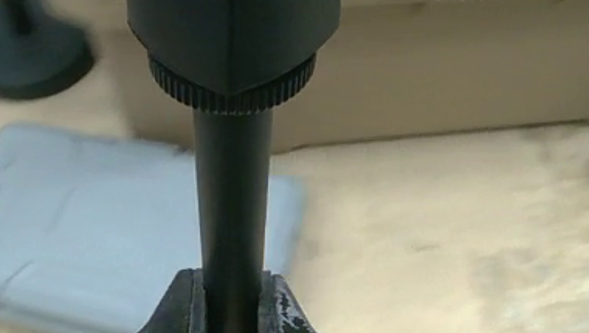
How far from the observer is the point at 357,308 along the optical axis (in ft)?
1.30

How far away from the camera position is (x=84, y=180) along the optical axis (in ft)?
1.26

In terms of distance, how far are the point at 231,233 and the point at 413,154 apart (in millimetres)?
363

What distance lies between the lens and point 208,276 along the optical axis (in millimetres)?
118

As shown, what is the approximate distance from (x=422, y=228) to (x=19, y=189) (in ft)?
0.81

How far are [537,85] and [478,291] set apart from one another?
0.13 metres

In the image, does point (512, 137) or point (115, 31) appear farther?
point (512, 137)

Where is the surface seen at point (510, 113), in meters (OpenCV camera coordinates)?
(0.139, -0.033, 0.452)

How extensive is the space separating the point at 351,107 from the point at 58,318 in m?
0.21

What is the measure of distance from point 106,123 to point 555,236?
30.6cm

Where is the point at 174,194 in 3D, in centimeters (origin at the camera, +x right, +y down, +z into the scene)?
(-6.9, 1.6, 38.1)

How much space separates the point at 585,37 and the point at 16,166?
0.33 m

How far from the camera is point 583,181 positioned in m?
0.45

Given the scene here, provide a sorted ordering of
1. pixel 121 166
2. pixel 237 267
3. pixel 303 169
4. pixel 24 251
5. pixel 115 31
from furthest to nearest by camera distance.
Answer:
1. pixel 303 169
2. pixel 121 166
3. pixel 24 251
4. pixel 115 31
5. pixel 237 267

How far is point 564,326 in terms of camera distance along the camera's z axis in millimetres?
395

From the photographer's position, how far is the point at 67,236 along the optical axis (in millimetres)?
363

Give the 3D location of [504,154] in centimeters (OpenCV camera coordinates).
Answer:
(13.9, -0.7, 46.2)

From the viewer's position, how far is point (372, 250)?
419mm

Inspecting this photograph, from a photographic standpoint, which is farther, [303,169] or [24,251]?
[303,169]

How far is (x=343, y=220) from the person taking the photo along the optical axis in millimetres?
430

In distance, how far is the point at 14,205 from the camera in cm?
37.4

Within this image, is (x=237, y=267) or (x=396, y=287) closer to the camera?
(x=237, y=267)

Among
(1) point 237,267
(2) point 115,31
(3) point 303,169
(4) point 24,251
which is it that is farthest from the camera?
(3) point 303,169
